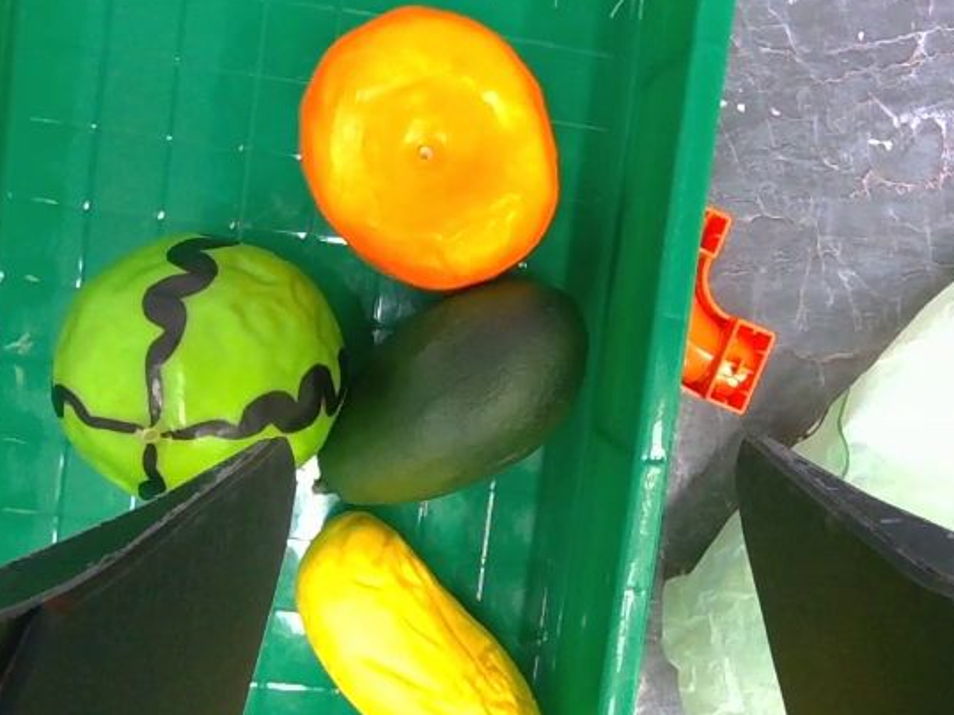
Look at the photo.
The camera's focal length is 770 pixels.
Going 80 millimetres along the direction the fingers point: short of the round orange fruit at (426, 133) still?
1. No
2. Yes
2
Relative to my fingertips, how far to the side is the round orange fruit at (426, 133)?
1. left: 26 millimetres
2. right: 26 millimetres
1
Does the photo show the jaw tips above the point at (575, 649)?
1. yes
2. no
1
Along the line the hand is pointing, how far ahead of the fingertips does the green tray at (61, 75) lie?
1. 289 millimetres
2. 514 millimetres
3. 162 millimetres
3
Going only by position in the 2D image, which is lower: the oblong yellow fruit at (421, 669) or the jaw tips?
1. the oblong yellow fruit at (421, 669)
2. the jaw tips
1
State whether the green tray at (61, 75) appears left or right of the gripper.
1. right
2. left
2
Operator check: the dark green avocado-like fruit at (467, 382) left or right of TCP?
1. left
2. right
1
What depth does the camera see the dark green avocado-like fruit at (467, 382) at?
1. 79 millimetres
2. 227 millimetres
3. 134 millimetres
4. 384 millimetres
2
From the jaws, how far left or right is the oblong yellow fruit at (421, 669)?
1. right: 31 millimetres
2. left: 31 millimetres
2
